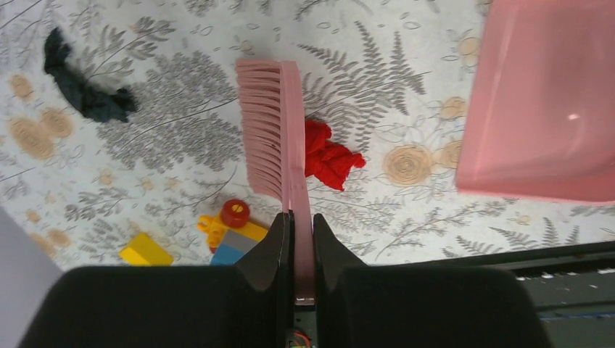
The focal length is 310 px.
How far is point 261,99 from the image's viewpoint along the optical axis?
0.206 m

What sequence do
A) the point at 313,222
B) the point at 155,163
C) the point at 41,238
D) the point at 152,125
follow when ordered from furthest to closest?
the point at 41,238
the point at 155,163
the point at 152,125
the point at 313,222

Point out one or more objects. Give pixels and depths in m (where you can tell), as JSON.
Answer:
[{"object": "dark scrap", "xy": [83, 87], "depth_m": 0.256}, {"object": "pink plastic brush", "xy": [272, 130]}, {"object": "red scrap", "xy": [329, 155], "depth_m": 0.259}]

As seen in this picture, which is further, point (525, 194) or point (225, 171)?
point (225, 171)

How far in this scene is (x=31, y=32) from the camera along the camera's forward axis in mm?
252

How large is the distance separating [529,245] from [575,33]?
0.182m

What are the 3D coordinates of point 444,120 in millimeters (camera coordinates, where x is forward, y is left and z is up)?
(238, -104, 43)

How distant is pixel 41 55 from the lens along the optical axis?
261 millimetres

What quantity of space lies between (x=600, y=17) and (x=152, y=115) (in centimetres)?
33.2

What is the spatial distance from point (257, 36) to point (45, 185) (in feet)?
0.987

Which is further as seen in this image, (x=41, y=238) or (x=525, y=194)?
(x=41, y=238)

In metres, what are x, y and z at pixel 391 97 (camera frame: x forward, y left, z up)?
(0.236, -0.062, 0.060)

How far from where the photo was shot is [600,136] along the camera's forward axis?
0.745ft

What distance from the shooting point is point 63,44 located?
0.251 meters

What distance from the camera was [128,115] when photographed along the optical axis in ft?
0.915

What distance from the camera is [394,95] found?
0.769 ft

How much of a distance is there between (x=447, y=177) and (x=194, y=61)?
227 millimetres

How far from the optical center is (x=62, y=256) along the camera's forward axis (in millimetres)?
405
